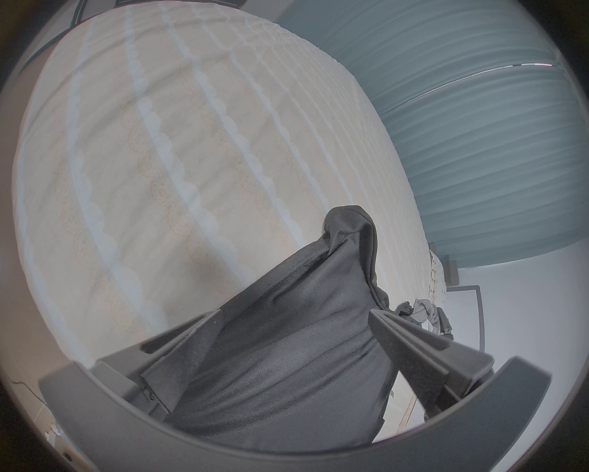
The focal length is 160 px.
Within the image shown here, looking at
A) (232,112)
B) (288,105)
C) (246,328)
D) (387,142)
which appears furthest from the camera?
(387,142)

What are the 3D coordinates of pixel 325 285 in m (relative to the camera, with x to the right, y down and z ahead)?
(0.036, 0.058, 0.180)

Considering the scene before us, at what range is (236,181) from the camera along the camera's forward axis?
0.479ft

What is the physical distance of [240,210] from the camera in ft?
0.47

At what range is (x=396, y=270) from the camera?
393mm

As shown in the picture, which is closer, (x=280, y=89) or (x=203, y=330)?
(x=203, y=330)

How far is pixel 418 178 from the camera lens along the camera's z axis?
113.3 cm

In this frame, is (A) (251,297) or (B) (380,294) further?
(B) (380,294)

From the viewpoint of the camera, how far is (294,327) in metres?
0.15

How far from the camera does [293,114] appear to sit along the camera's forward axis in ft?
0.72

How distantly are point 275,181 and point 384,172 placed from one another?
1.629 feet

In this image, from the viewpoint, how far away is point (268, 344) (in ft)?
0.43

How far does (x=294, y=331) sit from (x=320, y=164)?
0.23 m

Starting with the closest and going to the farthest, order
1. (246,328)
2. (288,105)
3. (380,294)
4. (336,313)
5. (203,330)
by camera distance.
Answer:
(203,330), (246,328), (336,313), (288,105), (380,294)

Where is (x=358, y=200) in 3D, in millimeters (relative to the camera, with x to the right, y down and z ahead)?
(126, -69, 297)

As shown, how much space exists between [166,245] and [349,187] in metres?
0.29

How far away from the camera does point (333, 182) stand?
9.90 inches

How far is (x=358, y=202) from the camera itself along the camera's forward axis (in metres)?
0.30

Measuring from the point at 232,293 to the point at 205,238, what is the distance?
0.169ft

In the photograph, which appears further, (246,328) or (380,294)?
(380,294)

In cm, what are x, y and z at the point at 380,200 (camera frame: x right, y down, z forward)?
(23.2, -9.4, 39.1)

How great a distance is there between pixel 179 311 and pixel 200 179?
0.359 ft

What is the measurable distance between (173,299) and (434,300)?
1280mm
